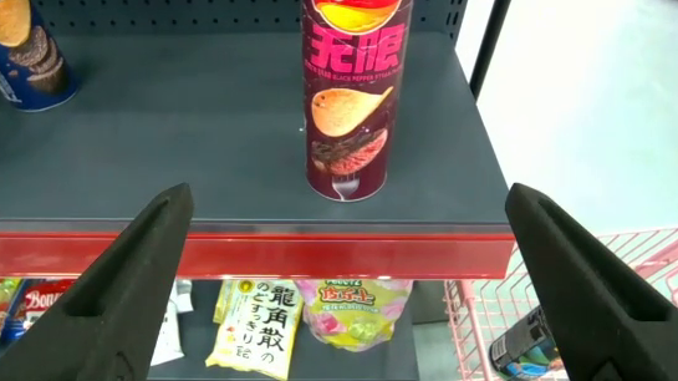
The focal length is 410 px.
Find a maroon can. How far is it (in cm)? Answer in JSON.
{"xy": [357, 18], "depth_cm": 20.1}
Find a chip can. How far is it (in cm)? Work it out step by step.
Pixel: (523, 352)
Opposite edges: (512, 327), (535, 378)
Apparent span = sqrt((535 - 512)^2 + (378 - 327)^2) = 56 px
True span: about 6.8 cm
Distance = focal length * true span / apparent span = 410 * 6.8 / 56 = 49.8 cm
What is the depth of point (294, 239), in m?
0.30
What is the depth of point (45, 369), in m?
0.07
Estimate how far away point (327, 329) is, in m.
0.64
